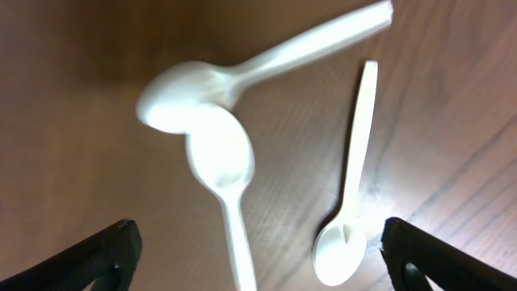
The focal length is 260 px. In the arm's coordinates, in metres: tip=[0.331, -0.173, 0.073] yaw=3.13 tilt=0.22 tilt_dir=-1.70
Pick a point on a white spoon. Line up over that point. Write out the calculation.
White spoon: at (340, 245)
Spot straight below the gripper: (253, 169)
Offset right in the image ~ 0.065 m
Offset up in the image ~ -0.059 m
Image right, in the arm's axes = (cos(yaw), sin(yaw)) = (cos(3.13), sin(3.13)) = (-1.000, 0.012)
Image up, in the arm's axes = (-sin(yaw), cos(yaw)) = (-0.012, -1.000)
Move = offset right * image right + offset up * image up = 0.065 * (-1.000, 0.012) + (-0.059) * (-0.012, -1.000) = (-0.064, 0.060) m
Target = tip + move = (0.331, -0.173) + (-0.064, 0.060) = (0.267, -0.113) m
Length of the move = sqrt((-0.064)**2 + 0.060**2) = 0.088 m
Lined up already (within 0.02 m)? 0.088 >= 0.02, so no
